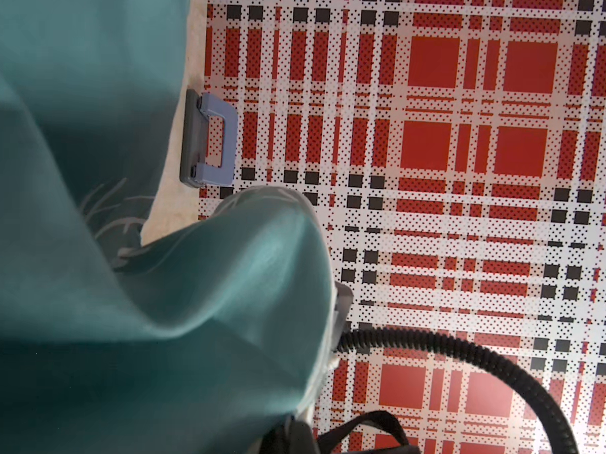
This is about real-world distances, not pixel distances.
Let me check the distance from the spot at x=516, y=450 to the spot at x=273, y=20. 77.3 centimeters
The spot at x=504, y=136 from the spot at x=441, y=393, distance? 39.9 centimeters
What depth does the camera see the spot at x=504, y=136 at? 55.1 centimeters
Determine whether the spot at x=516, y=450 is positioned at a distance of less than 20 centimeters from the camera. no
What's the length of the vector from the spot at x=391, y=258 to the spot at x=344, y=115? 22.7 centimeters
In this picture, how far from the camera is the spot at x=344, y=115? 55.6 centimeters
